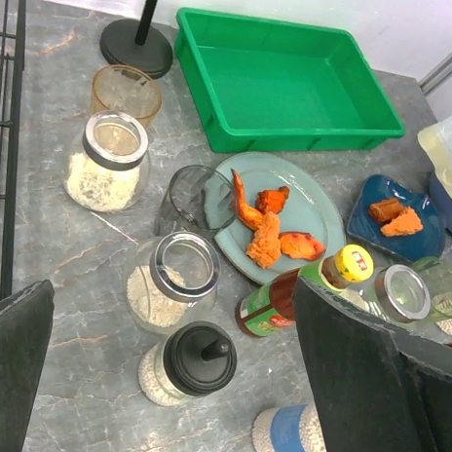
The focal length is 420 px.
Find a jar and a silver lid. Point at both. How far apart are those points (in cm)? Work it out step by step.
Jar: at (107, 158), depth ≈ 42.4 cm
Silver lid: at (176, 291), depth ≈ 38.7 cm
Offset across the image ≈ 14.7 cm
Depth offset = 42.4 - 38.7 = 3.7 cm
Total distance = sqrt(offset across the image^2 + depth offset^2) = sqrt(14.7^2 + 3.7^2) = 15.2 cm
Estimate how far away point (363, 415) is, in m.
0.10
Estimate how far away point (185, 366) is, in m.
0.35
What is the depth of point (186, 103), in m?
0.65
